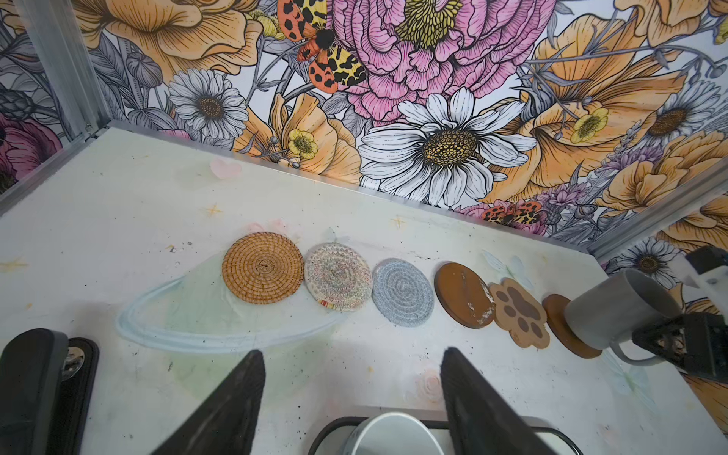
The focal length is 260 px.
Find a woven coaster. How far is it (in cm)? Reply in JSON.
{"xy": [264, 259], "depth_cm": 36.2}
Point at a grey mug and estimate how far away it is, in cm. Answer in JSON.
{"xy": [628, 302], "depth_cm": 37.8}
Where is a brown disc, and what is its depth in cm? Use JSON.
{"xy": [461, 289], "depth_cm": 43.8}
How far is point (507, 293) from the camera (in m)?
0.477
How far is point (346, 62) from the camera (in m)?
0.407
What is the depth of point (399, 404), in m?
0.305
